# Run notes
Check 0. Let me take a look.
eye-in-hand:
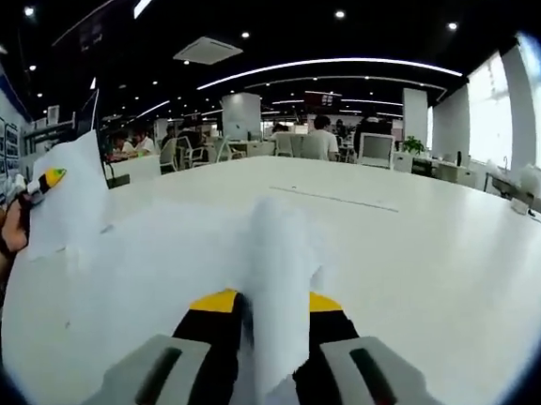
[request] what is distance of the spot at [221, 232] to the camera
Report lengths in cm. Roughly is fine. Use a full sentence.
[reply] In this image, the depth of the spot at [221, 232] is roughly 25 cm.
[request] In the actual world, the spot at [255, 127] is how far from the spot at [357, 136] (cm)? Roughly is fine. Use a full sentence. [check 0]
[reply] A string stretched from the spot at [255, 127] to the spot at [357, 136] would measure 384 cm.
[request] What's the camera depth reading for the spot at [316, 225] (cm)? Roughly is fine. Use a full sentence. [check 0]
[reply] In camera coordinates, the spot at [316, 225] has a depth of 27 cm.
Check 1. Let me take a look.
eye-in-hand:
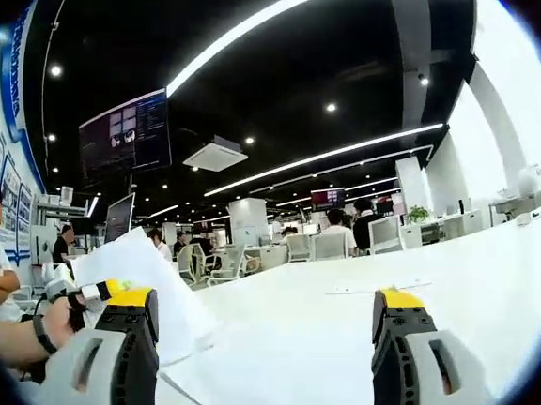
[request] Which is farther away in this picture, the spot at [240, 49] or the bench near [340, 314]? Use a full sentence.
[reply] For the spot at [240, 49] versus the bench near [340, 314], the deeper object is the spot at [240, 49].
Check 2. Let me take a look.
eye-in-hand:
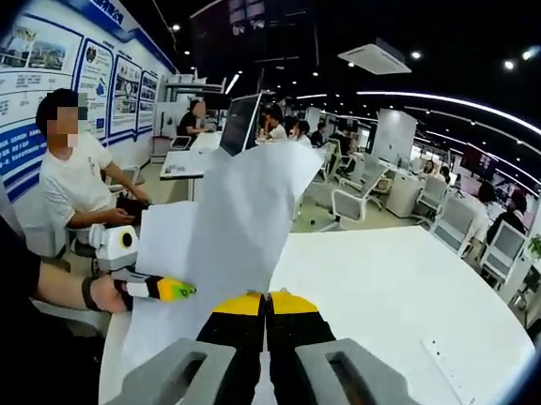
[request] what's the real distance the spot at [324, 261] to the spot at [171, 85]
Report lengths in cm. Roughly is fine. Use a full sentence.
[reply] Between the spot at [324, 261] and the spot at [171, 85], the distance is 501 cm.
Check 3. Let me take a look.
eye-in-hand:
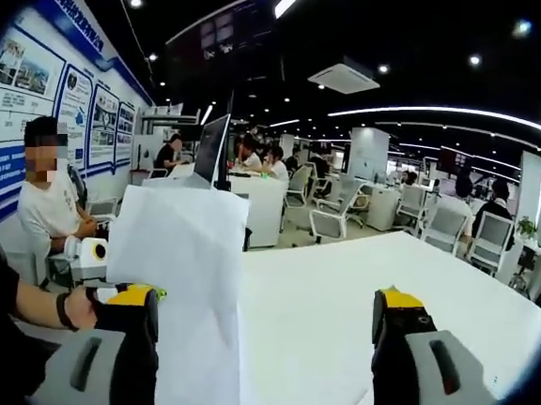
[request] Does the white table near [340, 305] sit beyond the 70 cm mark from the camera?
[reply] No
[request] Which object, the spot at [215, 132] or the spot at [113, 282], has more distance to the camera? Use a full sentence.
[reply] For the spot at [215, 132] versus the spot at [113, 282], the deeper object is the spot at [215, 132].
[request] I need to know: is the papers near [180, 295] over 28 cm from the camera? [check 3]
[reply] No
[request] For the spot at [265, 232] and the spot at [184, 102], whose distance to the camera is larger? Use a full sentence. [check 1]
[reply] For the spot at [265, 232] versus the spot at [184, 102], the deeper object is the spot at [265, 232].
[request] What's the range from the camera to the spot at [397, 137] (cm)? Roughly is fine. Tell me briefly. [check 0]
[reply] The spot at [397, 137] is at a depth of 439 cm.
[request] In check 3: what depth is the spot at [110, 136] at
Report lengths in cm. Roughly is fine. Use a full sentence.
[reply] From where the picture was taken, the spot at [110, 136] is about 215 cm away.
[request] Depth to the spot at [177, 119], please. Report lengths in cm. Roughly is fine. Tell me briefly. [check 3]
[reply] The depth at the spot at [177, 119] is 401 cm.
